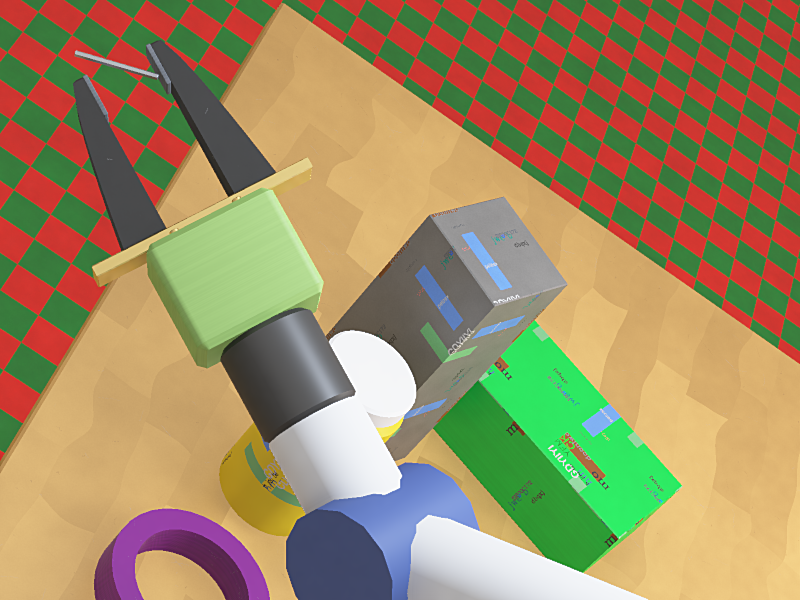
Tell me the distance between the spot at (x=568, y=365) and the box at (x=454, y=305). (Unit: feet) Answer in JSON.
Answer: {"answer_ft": 0.8}
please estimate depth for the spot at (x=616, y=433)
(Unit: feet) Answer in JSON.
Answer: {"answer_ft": 5.4}
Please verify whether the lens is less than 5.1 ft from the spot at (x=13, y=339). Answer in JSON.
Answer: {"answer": false}
